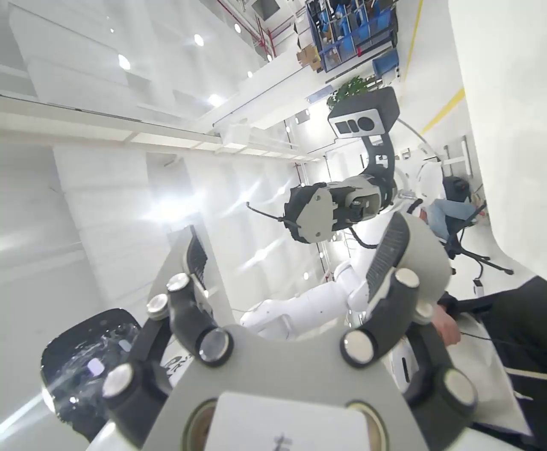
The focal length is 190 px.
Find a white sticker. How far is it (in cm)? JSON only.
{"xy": [245, 422], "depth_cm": 4.6}
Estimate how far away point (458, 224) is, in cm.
223.5
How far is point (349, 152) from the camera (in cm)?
700.7
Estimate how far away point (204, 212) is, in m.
5.07
